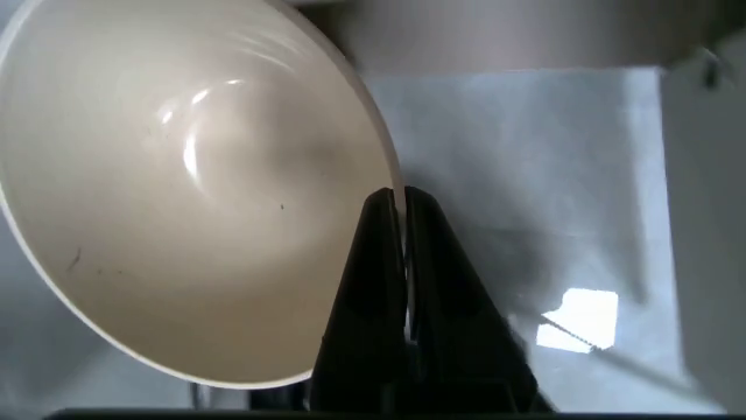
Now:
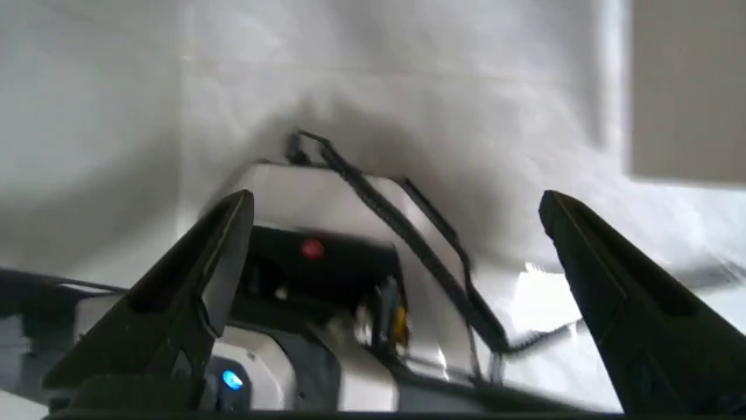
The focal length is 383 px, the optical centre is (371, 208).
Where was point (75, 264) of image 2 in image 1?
[90, 367]
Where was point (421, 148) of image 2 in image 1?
[450, 205]
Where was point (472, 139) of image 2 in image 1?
[507, 192]
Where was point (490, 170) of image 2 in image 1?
[529, 225]
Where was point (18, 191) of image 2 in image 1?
[20, 310]
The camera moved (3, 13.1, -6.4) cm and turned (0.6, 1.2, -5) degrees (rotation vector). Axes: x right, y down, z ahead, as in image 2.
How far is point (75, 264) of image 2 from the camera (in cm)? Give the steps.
In image 1: (90, 367)
Lens distortion: small
With the camera's turn undone = (90, 367) rotated by (-0.6, -1.2, 5) degrees = (63, 348)
Parallax in y = 348 - 264 = 84 px
Pixels from centre = 348 - 208 = 140 px
Depth = (focal length · move down - pixels from centre · move ahead) / parallax = (383 · 13.1 - 140 · (-6.4)) / 84 = (5017.3 - (-896)) / 84 = 5913.3 / 84 = 70.4 cm
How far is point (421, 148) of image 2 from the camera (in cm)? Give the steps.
In image 1: (450, 205)
Lens distortion: small
With the camera's turn undone = (450, 205) rotated by (-0.6, -1.2, 5) degrees = (441, 216)
Parallax in y = 216 - 148 = 68 px
Pixels from centre = 216 - 208 = 8 px
Depth = (focal length · move down - pixels from centre · move ahead) / parallax = (383 · 13.1 - 8 · (-6.4)) / 68 = (5017.3 - (-51.2)) / 68 = 5068.5 / 68 = 74.5 cm
